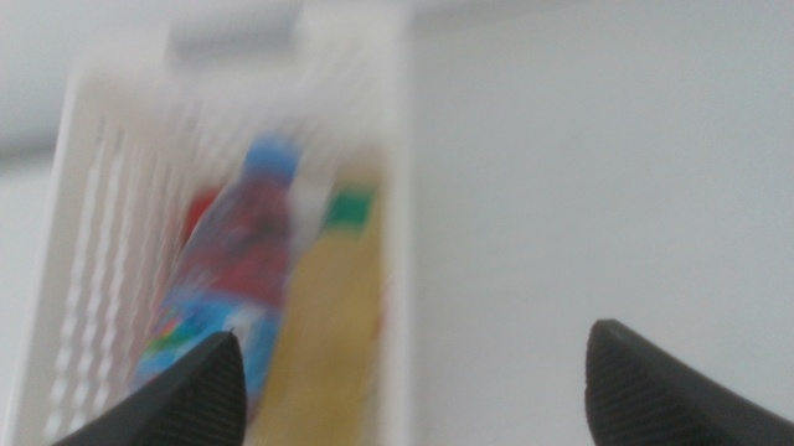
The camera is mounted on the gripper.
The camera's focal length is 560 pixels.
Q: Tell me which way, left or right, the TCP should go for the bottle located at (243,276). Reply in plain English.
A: From what I can see, left.
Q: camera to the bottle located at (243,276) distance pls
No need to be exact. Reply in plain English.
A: It's 309 mm away.
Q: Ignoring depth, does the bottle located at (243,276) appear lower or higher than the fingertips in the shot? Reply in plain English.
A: The bottle located at (243,276) is higher in the shot.
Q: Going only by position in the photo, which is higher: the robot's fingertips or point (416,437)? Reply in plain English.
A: In the photo, the robot's fingertips appear higher than point (416,437).
